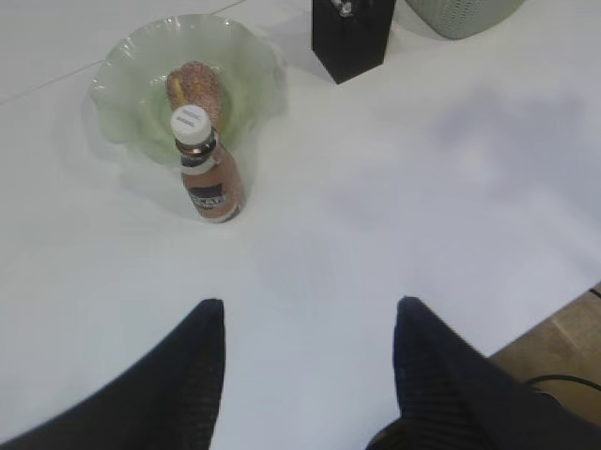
Would the bottle make it through a 2.1 cm-wide passage? Write 1 for yes and 0 for no.
0
